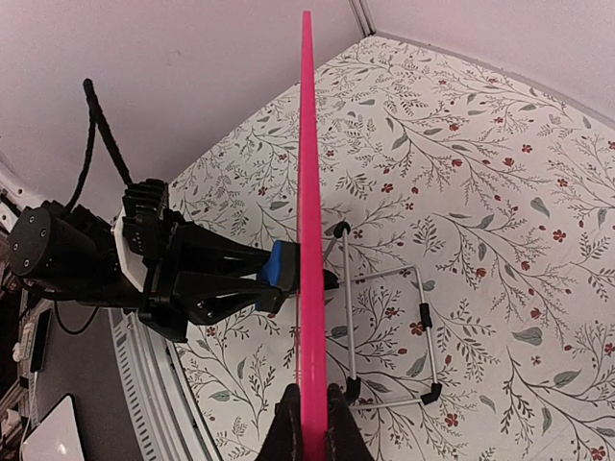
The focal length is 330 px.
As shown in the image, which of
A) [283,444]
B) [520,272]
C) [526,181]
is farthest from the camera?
[526,181]

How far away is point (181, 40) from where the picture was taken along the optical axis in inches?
22.30

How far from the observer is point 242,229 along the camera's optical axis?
0.503 meters

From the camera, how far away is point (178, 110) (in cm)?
65.5

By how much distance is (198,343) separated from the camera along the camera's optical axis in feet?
1.371

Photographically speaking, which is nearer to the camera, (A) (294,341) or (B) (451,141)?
(A) (294,341)

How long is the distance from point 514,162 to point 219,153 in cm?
54.5

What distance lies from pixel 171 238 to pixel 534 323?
0.354m

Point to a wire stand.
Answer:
(426, 315)

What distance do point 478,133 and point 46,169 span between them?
836 mm

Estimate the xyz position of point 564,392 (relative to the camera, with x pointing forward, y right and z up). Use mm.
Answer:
(221, 245, -157)

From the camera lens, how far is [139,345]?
456mm

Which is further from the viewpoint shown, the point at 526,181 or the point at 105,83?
the point at 105,83

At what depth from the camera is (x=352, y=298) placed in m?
0.372

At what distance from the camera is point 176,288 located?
0.223m

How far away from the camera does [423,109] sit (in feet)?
1.619

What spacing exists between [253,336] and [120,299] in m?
0.187

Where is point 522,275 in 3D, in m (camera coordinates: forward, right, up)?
(0.301, 0.231, -0.050)
